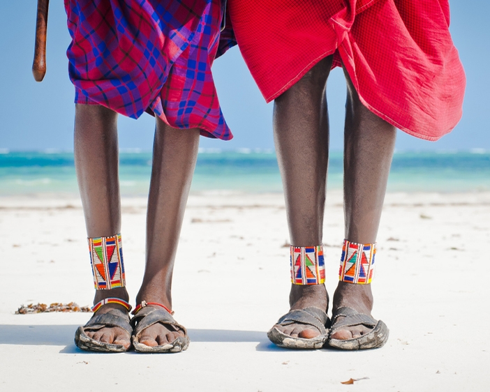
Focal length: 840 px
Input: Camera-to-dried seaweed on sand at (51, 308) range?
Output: I'd estimate 1.86 m.
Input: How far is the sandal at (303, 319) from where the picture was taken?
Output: About 1.54 m.
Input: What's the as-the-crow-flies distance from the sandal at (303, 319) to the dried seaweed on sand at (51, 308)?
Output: The distance is about 0.62 m.
